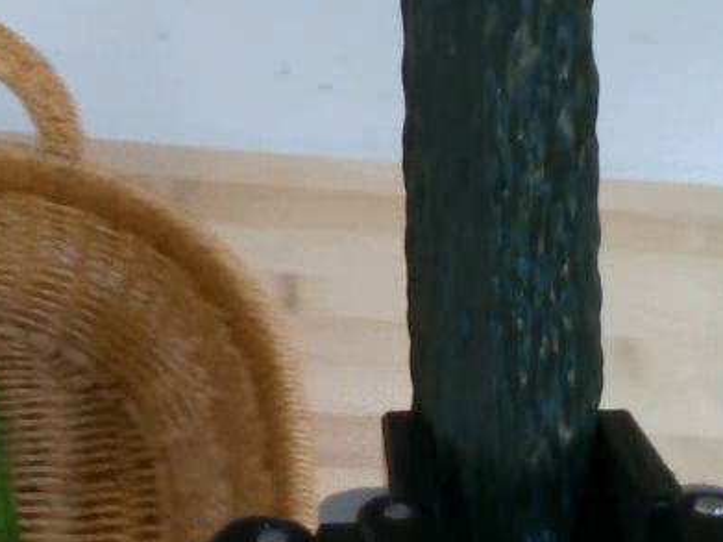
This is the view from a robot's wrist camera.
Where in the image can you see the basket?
<137, 302>

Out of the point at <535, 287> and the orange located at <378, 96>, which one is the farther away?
Can't see any orange.

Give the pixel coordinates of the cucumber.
<502, 206>

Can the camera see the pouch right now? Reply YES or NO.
NO.

